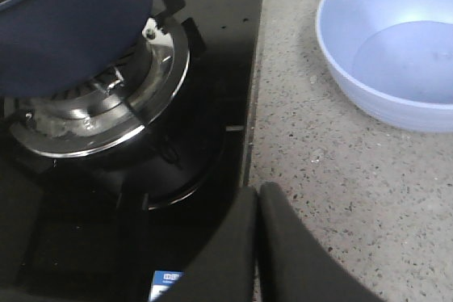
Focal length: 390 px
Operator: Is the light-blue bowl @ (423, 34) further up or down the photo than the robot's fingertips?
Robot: Up.
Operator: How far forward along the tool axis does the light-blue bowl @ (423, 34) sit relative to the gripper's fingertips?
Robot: 0.223 meters.
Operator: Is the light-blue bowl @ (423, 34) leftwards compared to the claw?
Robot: No.
